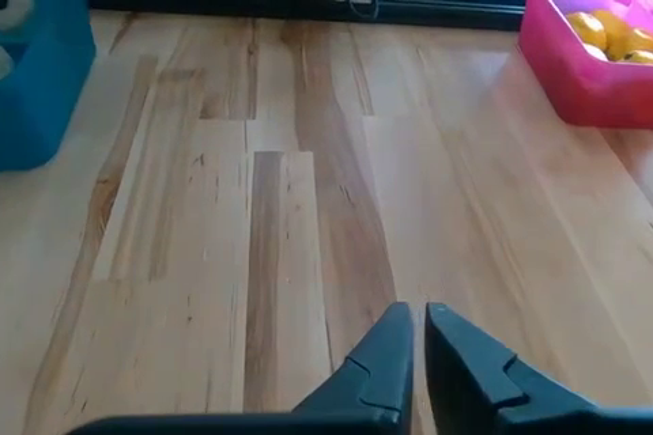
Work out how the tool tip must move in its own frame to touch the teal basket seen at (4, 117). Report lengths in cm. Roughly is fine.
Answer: left 24 cm, then up 4 cm, then forward 17 cm
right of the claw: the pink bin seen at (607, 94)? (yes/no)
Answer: yes
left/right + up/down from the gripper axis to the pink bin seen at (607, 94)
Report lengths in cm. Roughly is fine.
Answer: right 18 cm, then up 5 cm
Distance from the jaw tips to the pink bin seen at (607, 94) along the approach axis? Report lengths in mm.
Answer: 309 mm
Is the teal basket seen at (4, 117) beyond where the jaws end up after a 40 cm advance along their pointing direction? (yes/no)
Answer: no
